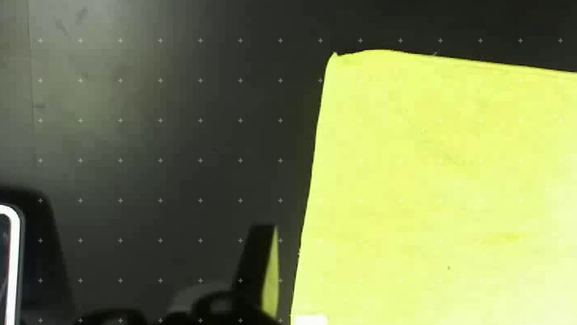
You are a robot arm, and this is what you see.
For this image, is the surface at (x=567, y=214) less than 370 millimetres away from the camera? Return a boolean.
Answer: false
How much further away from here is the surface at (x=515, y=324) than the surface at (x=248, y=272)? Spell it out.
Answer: five hundred fifteen millimetres
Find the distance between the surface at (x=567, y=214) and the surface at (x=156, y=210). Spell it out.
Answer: four hundred thirty-seven millimetres
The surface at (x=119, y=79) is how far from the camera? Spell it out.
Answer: six hundred twenty-eight millimetres
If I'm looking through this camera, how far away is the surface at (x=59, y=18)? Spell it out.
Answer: six hundred sixteen millimetres
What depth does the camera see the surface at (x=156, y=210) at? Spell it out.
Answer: six hundred eighty-one millimetres
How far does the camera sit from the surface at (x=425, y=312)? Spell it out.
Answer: six hundred sixty-two millimetres
